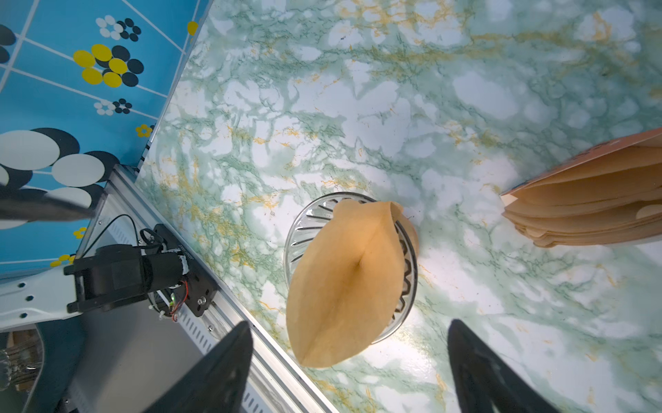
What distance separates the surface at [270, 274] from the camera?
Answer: roughly 39.3 cm
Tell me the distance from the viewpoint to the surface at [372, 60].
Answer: roughly 35.2 cm
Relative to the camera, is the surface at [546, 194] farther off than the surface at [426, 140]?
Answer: no
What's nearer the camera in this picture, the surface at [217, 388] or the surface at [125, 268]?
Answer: the surface at [217, 388]
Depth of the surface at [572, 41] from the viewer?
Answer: roughly 27.0 cm
